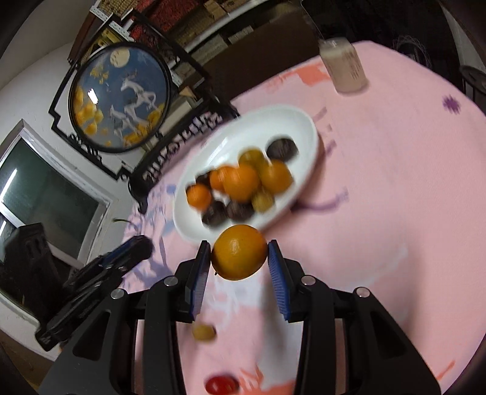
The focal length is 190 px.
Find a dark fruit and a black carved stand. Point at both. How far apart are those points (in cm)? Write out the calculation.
Dark fruit: pixel (282, 150), depth ≈ 23.0 cm
Black carved stand: pixel (210, 113), depth ≈ 44.5 cm
Gap across the image ≈ 20.7 cm
Depth gap = 44.5 - 23.0 = 21.5 cm
Total distance = √(gap across the image² + depth gap²) = √(20.7² + 21.5²) = 29.8 cm
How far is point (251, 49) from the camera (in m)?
0.788
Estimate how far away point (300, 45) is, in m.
0.703
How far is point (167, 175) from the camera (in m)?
0.511
